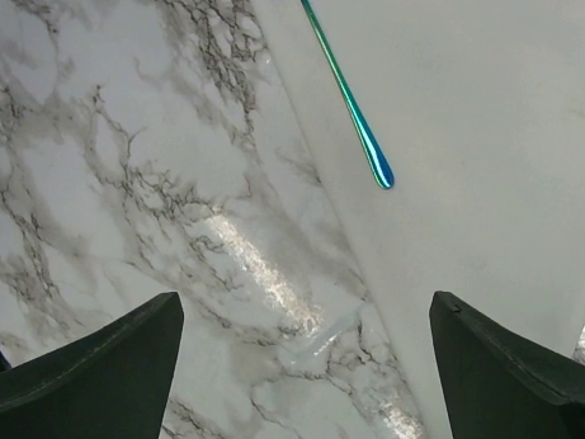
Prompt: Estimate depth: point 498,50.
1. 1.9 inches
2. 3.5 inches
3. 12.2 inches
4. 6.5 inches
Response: 3

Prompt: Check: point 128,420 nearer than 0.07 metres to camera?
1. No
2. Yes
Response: 1

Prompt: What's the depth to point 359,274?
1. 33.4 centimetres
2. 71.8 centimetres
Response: 1

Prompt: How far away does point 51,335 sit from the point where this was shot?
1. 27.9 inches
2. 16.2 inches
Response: 2

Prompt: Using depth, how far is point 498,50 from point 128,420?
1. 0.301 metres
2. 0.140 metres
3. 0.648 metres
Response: 1

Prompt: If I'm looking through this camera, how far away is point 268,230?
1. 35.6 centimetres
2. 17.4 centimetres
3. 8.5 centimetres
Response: 1

